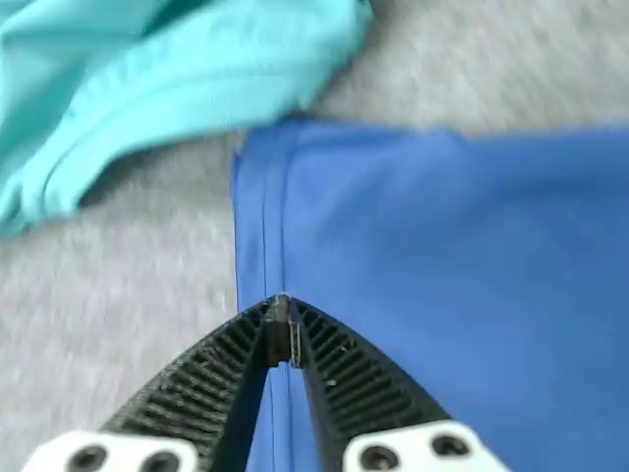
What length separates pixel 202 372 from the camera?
9.4 cm

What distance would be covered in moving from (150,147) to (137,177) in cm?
1.4

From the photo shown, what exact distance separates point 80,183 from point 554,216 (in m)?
0.175

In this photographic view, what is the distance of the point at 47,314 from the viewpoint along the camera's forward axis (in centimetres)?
19.0

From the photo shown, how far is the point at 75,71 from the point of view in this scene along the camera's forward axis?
0.173 m

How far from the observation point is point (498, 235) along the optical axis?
0.173 metres

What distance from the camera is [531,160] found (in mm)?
168

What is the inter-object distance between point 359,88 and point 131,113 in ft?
0.279

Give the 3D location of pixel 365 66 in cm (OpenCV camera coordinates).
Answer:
(2.4, -6.5, 17.5)

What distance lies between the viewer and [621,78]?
16.7 centimetres

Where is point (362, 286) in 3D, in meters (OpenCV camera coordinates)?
(0.024, 0.022, 0.179)

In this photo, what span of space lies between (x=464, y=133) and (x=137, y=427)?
0.489 feet

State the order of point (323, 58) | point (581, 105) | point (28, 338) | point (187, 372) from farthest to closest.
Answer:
point (28, 338) → point (581, 105) → point (323, 58) → point (187, 372)

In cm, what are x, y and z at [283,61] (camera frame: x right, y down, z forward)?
(-0.6, -5.4, 14.1)

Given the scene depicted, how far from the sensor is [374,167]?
0.176 metres

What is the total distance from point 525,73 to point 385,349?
11.9cm

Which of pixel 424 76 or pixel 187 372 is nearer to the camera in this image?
pixel 187 372

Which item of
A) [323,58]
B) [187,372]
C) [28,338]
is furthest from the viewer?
[28,338]

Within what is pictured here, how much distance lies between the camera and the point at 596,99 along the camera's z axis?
0.168 meters

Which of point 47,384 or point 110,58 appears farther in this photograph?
point 47,384

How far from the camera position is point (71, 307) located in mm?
189

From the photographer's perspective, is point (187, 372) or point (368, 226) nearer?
point (187, 372)

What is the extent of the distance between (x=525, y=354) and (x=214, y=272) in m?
0.127
